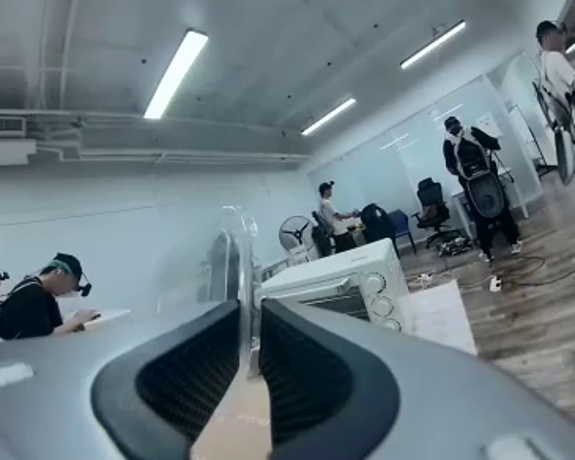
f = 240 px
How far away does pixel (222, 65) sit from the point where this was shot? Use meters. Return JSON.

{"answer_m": 2.76}

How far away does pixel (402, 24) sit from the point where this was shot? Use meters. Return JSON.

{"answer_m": 2.88}

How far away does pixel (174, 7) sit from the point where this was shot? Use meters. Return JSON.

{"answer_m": 1.59}

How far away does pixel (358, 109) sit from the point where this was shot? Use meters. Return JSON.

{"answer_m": 4.58}

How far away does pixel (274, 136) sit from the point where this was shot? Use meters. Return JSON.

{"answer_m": 5.15}

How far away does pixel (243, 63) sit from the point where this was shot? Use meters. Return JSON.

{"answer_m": 2.91}

